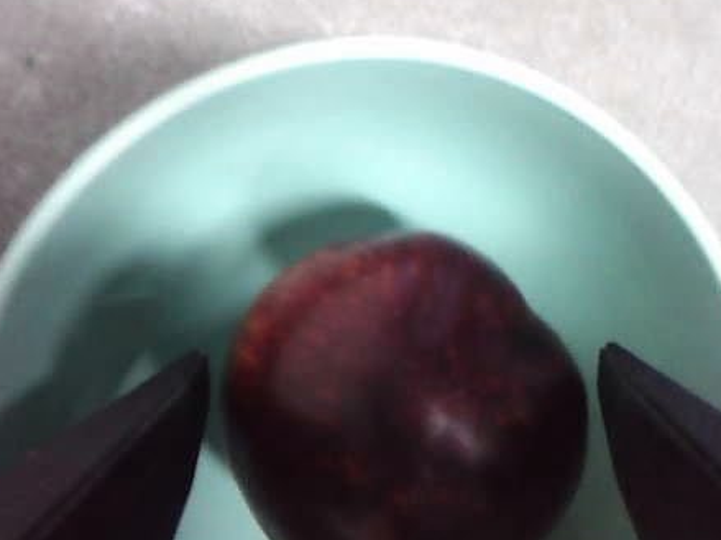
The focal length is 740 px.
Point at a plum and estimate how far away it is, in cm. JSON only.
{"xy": [408, 407], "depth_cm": 10.4}
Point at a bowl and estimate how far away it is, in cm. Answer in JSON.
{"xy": [360, 146], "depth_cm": 15.2}
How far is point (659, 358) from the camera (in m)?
0.14
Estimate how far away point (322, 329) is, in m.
0.11
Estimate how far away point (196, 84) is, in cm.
11.7
